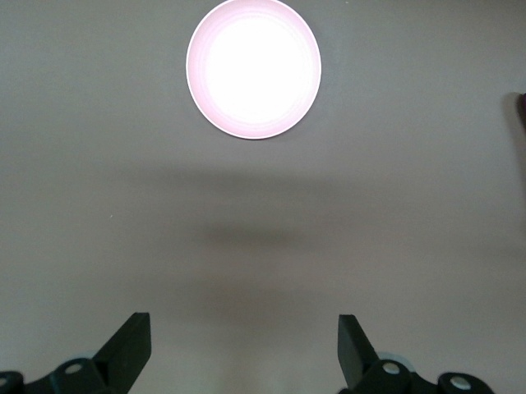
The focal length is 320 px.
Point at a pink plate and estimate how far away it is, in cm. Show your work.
Location: (255, 61)
Edge pixels: (186, 69), (320, 69)
Span in pixels = 320 − 186 = 134 px
Physical span ≈ 19.7 cm
Distance = focal length × physical span / span in pixels = 320 × 19.7 / 134 = 47.0 cm
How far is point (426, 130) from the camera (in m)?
0.512
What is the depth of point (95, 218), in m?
0.537
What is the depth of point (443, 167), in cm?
52.6
